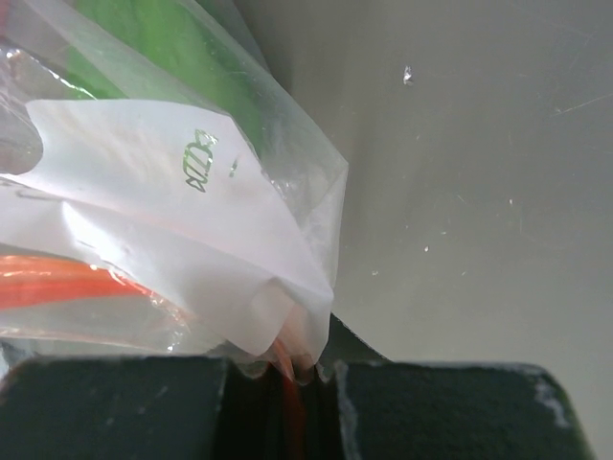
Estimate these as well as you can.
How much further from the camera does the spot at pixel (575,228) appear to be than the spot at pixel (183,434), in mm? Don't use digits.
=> one hundred forty-seven millimetres
